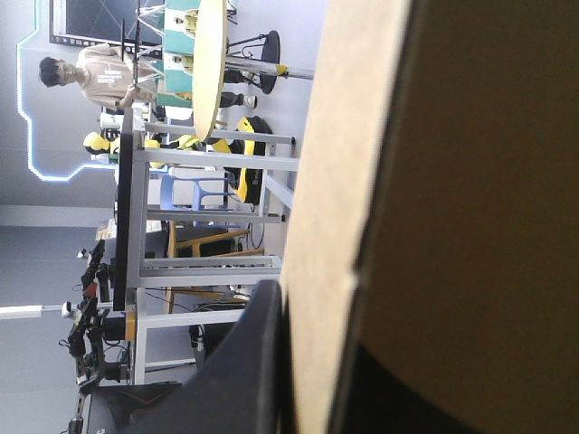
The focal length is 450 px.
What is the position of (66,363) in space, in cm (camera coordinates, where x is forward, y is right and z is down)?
(318.4, -154.4, 119.6)

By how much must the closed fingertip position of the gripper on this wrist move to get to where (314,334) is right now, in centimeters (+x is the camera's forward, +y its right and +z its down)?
(-3.9, 0.4, -0.6)

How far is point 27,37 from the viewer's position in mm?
4985

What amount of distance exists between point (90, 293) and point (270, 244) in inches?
60.09

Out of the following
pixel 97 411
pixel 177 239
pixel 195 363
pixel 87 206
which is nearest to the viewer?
pixel 97 411

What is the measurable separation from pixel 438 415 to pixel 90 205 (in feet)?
20.031

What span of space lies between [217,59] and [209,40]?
10.23 inches

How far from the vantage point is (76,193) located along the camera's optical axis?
5549mm

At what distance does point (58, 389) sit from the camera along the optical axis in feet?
9.786

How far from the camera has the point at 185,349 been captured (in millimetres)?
2591

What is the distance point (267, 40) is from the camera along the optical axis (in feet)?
11.035

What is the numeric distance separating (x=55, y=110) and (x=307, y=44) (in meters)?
3.761

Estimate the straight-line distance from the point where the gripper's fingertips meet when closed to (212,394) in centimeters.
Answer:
5.4

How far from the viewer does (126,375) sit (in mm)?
2135

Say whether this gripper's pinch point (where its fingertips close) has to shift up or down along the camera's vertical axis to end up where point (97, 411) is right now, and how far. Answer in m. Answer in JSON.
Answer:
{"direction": "down", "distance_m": 0.815}

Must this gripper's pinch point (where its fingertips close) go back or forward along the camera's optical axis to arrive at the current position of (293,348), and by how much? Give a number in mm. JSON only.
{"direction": "back", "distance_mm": 27}

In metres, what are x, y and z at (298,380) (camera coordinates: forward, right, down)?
(0.085, 0.002, 0.035)

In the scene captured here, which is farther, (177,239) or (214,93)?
(177,239)

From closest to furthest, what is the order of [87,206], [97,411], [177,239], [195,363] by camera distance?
[97,411] → [195,363] → [177,239] → [87,206]

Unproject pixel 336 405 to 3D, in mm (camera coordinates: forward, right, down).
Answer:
(63, 7, 30)

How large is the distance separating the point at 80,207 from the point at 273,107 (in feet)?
11.221

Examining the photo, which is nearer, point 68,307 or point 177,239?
point 68,307

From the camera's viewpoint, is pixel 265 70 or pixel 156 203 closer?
pixel 265 70

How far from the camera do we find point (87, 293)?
1.967 meters

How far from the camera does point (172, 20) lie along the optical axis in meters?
2.844

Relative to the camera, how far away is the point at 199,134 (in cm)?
222.5

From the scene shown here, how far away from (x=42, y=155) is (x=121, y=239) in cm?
422.0
